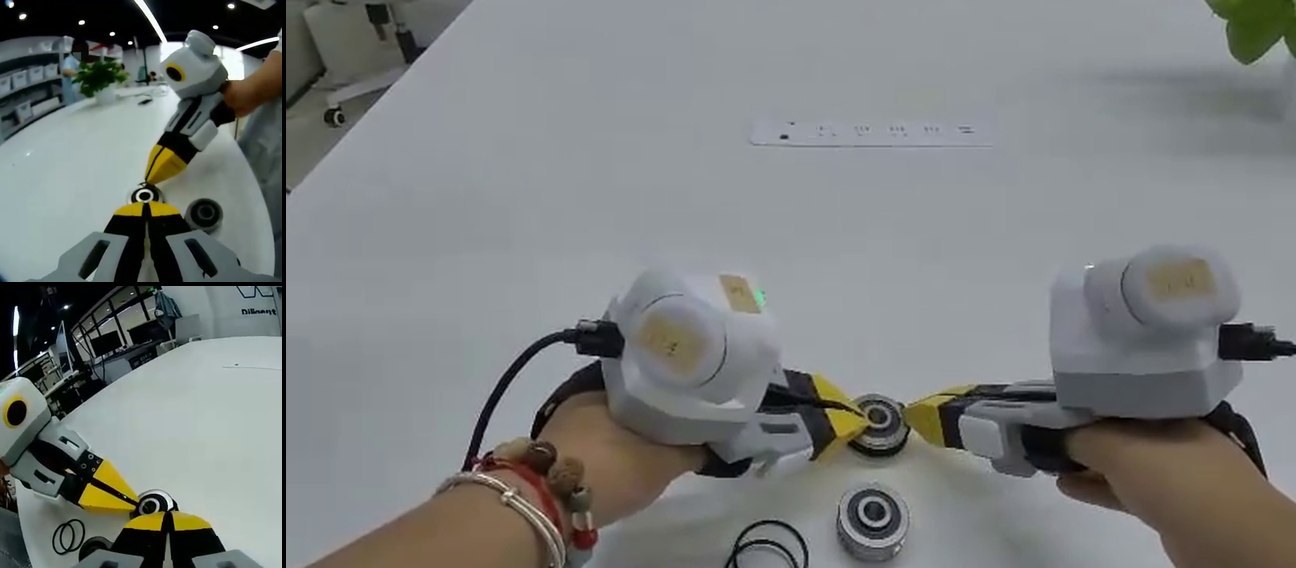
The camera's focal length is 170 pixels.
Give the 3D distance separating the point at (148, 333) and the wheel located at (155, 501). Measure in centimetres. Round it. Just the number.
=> 280
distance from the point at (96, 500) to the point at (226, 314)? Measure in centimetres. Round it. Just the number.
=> 262
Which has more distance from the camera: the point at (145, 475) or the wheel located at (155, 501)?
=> point at (145, 475)
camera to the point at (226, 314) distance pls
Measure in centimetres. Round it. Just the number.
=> 173
